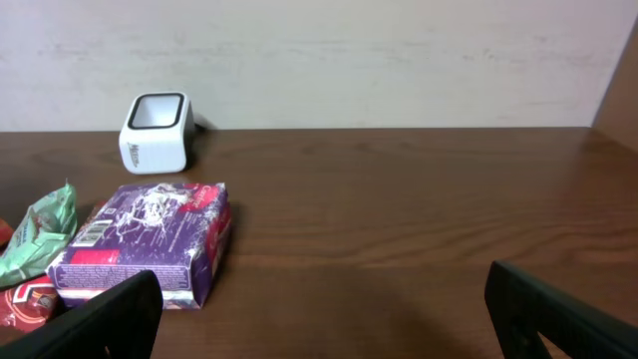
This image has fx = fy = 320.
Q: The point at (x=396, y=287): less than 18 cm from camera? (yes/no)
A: no
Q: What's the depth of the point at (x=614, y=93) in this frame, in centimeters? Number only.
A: 57.8
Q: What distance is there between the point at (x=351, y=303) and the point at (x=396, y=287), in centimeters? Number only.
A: 4.6
